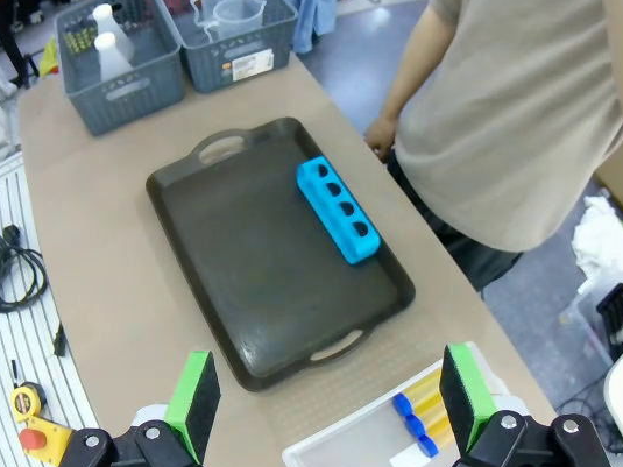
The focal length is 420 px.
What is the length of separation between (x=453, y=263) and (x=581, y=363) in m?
1.31

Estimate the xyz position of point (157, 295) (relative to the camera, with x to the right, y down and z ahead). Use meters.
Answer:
(-0.230, 0.092, 0.601)

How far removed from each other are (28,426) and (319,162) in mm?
688

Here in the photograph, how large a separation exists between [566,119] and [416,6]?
242.9 cm

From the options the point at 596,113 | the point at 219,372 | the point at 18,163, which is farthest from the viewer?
the point at 18,163

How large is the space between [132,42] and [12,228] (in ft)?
1.60

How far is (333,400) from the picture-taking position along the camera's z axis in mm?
551

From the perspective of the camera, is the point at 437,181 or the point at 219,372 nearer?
the point at 219,372

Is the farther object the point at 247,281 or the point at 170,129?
the point at 170,129

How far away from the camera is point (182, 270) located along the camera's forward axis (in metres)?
0.59

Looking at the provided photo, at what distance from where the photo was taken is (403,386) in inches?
20.07

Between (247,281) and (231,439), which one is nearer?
(231,439)

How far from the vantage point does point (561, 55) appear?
409 mm

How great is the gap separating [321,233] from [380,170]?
0.16 meters

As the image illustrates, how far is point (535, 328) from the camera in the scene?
1527 mm

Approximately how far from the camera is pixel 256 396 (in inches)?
21.56

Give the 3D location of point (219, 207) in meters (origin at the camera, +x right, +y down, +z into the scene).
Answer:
(-0.147, -0.041, 0.667)

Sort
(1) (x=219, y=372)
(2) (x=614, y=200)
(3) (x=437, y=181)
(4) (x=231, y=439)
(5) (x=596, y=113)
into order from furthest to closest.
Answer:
(2) (x=614, y=200) → (3) (x=437, y=181) → (1) (x=219, y=372) → (4) (x=231, y=439) → (5) (x=596, y=113)

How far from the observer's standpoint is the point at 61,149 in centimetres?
70.7

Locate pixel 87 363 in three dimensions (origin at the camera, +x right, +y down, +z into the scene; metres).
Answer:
(-0.333, 0.192, 0.547)

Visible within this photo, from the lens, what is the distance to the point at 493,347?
1.947ft

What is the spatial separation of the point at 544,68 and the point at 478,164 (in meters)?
0.20

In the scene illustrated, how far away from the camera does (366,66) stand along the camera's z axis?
6.970 feet
